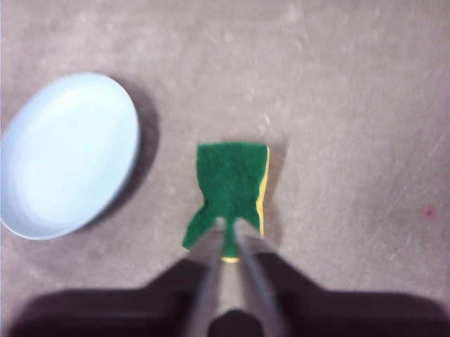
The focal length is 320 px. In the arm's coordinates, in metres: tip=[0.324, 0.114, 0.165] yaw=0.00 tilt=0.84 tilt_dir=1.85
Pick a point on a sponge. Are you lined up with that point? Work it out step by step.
Sponge: at (228, 190)
Where the gripper would land if it went straight down: (281, 271)
Gap right in the picture ≈ -0.037 m
Gap up in the picture ≈ 0.063 m
Picture right, in the arm's axes = (cos(yaw), sin(yaw)) = (cos(0.00), sin(0.00)) = (1.000, 0.000)
Picture up, in the arm's axes = (-sin(yaw), cos(yaw)) = (0.000, 1.000)
Move = gap right × picture right + gap up × picture up = -0.037 × (1.000, 0.000) + 0.063 × (0.000, 1.000) = (-0.037, 0.063) m
Goal = tip + move = (0.324, 0.114) + (-0.037, 0.063) = (0.287, 0.177) m
Length of the move = √((-0.037)² + 0.063²) = 0.073 m
Lined up (within 0.02 m)? 0.073 ≥ 0.02, so no
